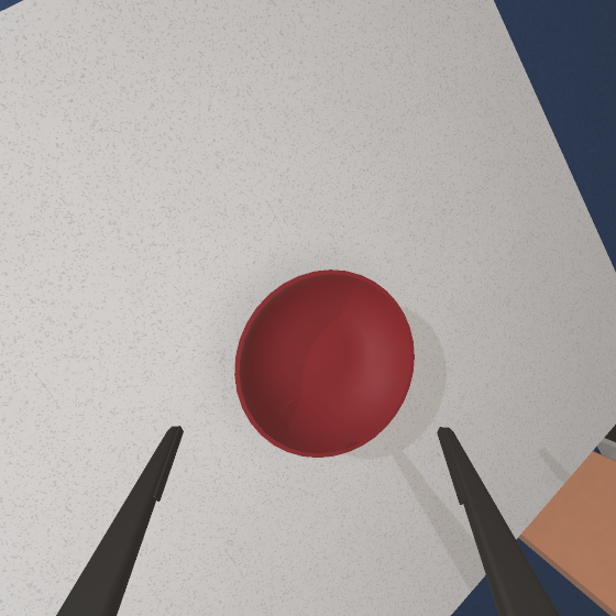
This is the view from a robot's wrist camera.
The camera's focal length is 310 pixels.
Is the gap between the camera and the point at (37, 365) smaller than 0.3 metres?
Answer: yes
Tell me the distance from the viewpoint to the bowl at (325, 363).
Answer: 0.248 metres
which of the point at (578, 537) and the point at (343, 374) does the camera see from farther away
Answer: the point at (578, 537)
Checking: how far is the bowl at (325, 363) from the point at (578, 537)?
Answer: 1.820 metres
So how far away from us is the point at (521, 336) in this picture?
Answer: 0.308 metres
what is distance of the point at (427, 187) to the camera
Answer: 0.266 metres
